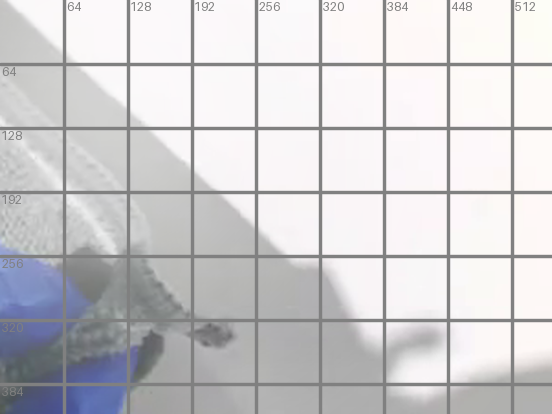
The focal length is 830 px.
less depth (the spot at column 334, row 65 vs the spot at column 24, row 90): The spot at column 334, row 65.
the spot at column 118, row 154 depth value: 17.2 centimetres.
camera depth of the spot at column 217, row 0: 15.8 centimetres.
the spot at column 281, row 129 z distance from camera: 15.9 centimetres.
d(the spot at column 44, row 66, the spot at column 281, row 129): 5.5 centimetres.
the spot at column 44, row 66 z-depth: 17.4 centimetres.
